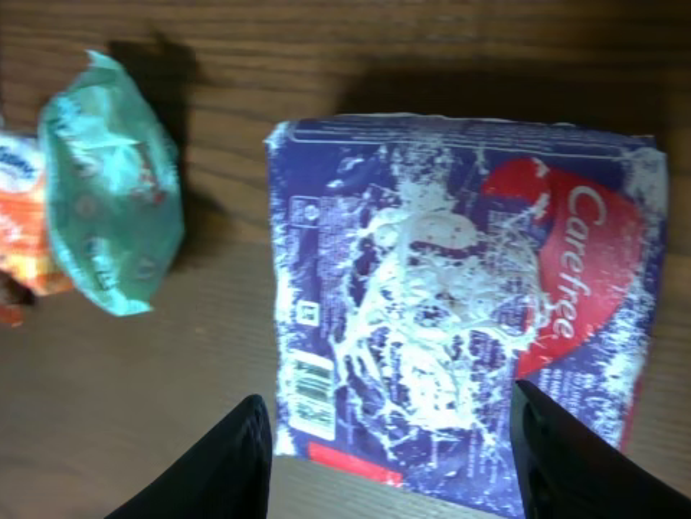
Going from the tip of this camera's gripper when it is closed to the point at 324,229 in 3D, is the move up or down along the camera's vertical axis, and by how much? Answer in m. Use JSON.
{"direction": "up", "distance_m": 0.044}

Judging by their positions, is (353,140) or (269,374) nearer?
(353,140)

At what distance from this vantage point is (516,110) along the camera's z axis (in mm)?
170

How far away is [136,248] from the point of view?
217 millimetres

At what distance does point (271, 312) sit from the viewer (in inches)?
9.18

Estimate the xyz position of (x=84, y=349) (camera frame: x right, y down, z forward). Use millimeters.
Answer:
(-158, 55, 293)

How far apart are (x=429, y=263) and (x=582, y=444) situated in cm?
7.1

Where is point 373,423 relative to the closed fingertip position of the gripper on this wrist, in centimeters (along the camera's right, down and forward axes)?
(0.3, 1.7, 5.3)

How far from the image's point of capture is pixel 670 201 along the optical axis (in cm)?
15.6

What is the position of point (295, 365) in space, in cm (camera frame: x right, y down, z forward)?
(-1.6, 3.5, 15.7)

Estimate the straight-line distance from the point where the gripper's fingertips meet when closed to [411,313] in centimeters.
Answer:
4.7

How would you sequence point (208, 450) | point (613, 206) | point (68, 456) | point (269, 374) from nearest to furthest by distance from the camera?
point (208, 450)
point (613, 206)
point (269, 374)
point (68, 456)

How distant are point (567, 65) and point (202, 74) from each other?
15.8 centimetres

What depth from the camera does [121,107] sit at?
0.197 metres

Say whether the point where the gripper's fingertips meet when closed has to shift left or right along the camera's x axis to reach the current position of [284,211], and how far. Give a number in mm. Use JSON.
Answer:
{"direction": "left", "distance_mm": 25}

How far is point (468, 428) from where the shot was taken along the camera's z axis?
13.6cm

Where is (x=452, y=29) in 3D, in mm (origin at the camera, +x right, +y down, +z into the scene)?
(41, -87, 173)

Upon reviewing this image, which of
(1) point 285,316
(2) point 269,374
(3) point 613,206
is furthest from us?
(2) point 269,374

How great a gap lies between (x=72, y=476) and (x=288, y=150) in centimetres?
30.4

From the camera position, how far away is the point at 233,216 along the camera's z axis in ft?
0.753

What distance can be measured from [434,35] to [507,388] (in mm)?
131

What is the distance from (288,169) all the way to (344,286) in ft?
0.132

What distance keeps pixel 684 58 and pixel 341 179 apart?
0.398ft

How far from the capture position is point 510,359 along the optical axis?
128mm

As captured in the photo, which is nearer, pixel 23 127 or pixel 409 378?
pixel 409 378

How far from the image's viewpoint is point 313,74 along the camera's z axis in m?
0.198

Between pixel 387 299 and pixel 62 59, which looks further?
pixel 62 59
